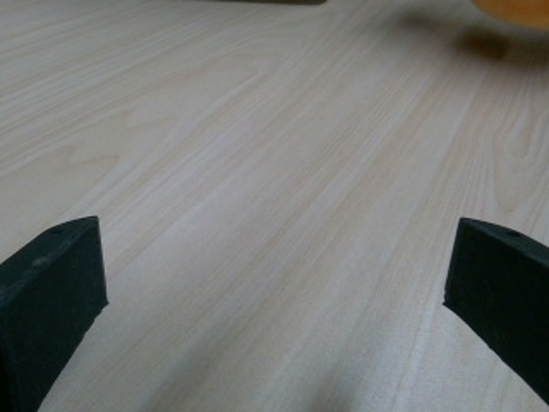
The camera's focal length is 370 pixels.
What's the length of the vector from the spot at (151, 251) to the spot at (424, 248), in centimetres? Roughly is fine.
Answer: Estimated: 12 cm.
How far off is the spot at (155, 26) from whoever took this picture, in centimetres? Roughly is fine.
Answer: Approximately 26 cm.
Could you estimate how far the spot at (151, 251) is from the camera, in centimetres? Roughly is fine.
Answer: Its depth is about 15 cm.
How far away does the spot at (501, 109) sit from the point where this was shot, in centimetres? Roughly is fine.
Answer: Looks like 26 cm.
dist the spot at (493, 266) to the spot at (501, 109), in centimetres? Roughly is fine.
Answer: 23 cm
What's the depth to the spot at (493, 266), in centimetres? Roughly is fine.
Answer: Around 7 cm.
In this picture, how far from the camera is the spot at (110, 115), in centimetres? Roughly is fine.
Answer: It's roughly 19 cm from the lens.
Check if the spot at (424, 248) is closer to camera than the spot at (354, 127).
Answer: yes
